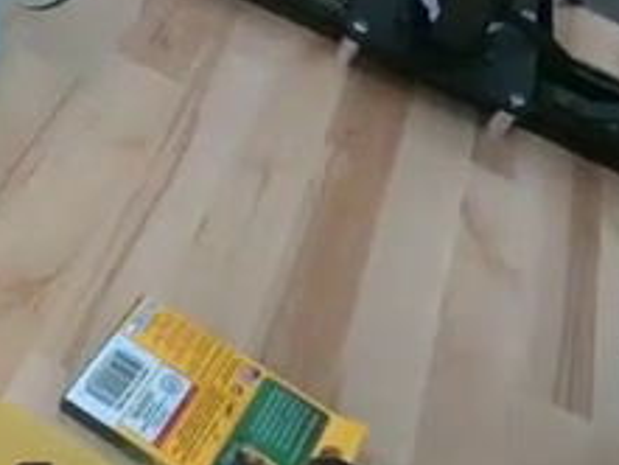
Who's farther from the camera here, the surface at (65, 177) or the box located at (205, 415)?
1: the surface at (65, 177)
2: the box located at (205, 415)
1
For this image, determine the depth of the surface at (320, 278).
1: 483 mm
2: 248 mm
1
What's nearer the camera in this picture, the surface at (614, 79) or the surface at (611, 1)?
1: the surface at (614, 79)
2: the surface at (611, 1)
1
